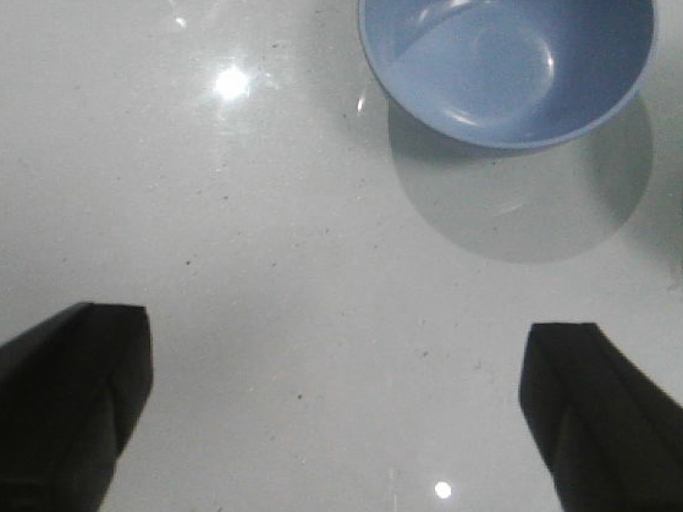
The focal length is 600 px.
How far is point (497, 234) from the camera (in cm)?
30.7
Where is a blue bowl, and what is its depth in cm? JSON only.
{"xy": [505, 49], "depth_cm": 33.4}
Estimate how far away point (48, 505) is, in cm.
6.8
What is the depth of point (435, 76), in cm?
33.3
